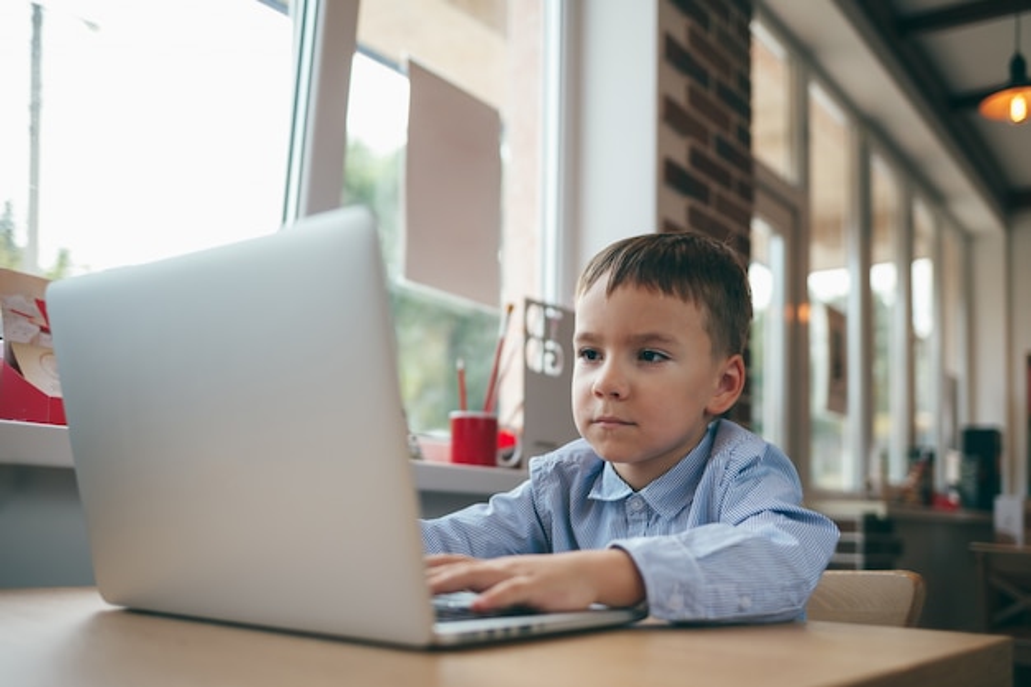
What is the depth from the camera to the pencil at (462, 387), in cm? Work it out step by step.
Opposite edges: (460, 358), (463, 411)
Real size across the view ≈ 9.9 cm
Size in pixels = √((463 − 460)² + (411 − 358)²) = 53 px
Focal length ≈ 1080 px
Distance = focal length × real size ÷ size in pixels = 1080 × 9.9 ÷ 53 = 201.7 cm
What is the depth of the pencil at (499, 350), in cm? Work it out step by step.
Opposite edges: (510, 302), (487, 412)
Real size across the view ≈ 20.9 cm
Size in pixels = √((510 − 487)² + (412 − 302)²) = 112 px
Distance = focal length × real size ÷ size in pixels = 1080 × 20.9 ÷ 112 = 201.5 cm
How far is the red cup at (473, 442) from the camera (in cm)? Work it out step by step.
Opposite edges: (474, 411), (474, 465)
Real size across the view ≈ 9.7 cm
Size in pixels = 465 − 411 = 54 px
Distance = focal length × real size ÷ size in pixels = 1080 × 9.7 ÷ 54 = 194.0 cm
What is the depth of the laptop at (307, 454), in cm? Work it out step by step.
Opposite edges: (50, 286), (642, 615)
Real size across the view ≈ 41.3 cm
Size in pixels = √((642 − 50)² + (615 − 286)²) = 677 px
Distance = focal length × real size ÷ size in pixels = 1080 × 41.3 ÷ 677 = 65.9 cm
